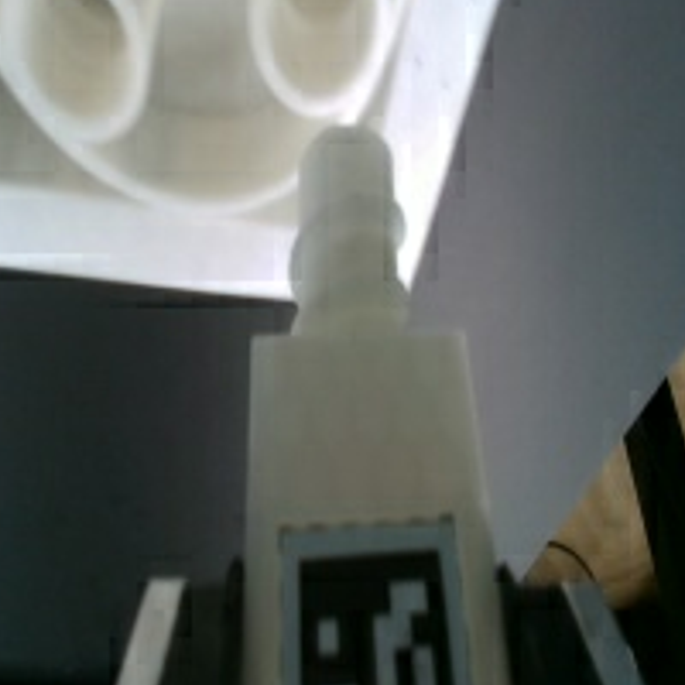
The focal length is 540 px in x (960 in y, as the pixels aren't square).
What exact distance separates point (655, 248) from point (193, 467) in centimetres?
22.0

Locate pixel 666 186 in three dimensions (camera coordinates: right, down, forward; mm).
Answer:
(120, -33, 204)

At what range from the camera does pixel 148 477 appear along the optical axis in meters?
0.282

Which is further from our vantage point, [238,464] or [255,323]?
[238,464]

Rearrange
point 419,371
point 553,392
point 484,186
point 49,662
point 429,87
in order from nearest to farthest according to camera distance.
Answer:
point 419,371, point 429,87, point 484,186, point 553,392, point 49,662

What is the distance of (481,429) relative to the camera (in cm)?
27.9

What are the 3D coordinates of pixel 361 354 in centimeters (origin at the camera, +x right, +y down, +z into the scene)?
(0.3, 0.1, 8.5)

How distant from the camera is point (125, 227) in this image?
0.504 feet

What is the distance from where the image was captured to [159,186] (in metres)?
0.148

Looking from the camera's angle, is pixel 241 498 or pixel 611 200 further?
pixel 241 498

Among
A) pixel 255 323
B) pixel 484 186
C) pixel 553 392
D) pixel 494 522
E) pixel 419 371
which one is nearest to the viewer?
pixel 419 371

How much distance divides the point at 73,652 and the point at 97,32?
331 millimetres

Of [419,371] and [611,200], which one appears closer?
[419,371]

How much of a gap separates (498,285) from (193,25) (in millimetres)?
136

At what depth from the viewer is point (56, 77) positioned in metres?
0.133

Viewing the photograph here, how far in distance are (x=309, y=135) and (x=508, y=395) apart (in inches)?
6.13

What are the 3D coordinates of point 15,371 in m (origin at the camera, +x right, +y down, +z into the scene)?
(-0.140, 0.007, 0.231)

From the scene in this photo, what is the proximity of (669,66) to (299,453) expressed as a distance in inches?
6.32

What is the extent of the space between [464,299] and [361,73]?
0.108 meters

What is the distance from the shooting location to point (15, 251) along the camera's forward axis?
15.5 centimetres

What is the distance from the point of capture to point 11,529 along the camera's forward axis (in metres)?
0.298

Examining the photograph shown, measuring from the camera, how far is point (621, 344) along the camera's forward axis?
251mm

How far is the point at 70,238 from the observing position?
154mm
